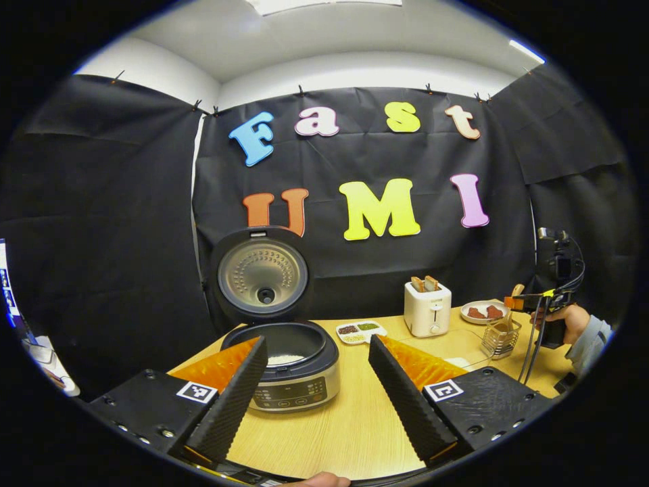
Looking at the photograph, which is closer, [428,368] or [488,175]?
[428,368]

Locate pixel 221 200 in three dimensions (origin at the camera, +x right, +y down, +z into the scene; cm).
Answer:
(-50.4, -23.9, 95.5)

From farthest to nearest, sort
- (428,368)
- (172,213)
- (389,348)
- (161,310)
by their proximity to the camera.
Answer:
(172,213) > (161,310) > (389,348) > (428,368)

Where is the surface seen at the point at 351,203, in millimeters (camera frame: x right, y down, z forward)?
(114, -196, 907)

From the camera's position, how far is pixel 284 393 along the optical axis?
0.255 meters

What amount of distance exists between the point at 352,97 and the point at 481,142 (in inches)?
28.30

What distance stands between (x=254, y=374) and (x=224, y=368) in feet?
0.072

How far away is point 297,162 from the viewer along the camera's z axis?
3.075ft

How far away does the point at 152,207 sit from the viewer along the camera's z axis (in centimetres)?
72.6

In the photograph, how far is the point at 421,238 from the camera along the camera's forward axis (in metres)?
0.843

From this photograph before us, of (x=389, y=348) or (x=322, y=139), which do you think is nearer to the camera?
(x=389, y=348)

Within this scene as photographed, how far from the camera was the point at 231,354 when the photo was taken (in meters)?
0.110

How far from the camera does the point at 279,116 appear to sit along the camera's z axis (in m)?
0.938

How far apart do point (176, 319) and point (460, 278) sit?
1290mm

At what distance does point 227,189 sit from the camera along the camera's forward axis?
95.6cm

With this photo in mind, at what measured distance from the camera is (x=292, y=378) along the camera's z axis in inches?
10.22

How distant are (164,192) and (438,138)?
1.324 metres

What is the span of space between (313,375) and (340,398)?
0.147 meters

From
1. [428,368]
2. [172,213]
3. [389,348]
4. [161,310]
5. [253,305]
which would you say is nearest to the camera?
[428,368]

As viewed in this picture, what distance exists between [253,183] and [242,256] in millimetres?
643

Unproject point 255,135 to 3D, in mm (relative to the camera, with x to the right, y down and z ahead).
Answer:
(-358, -634, 950)

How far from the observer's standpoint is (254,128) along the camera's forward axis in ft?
3.160

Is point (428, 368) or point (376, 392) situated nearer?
point (428, 368)
